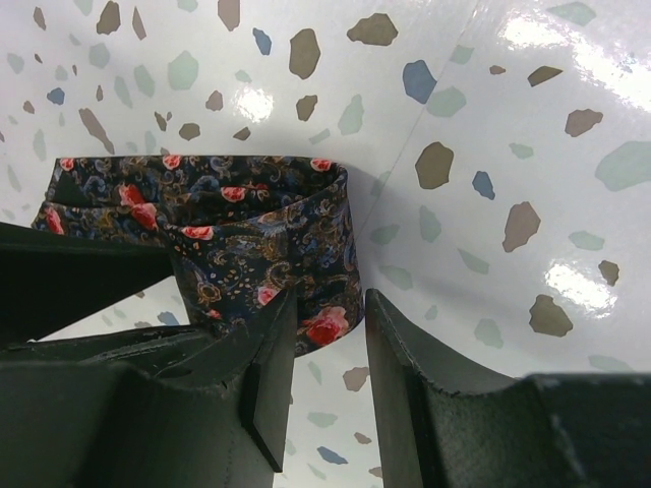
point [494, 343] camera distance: 17.6 cm
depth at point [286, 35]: 16.5 cm
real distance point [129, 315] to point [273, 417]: 22.5 cm
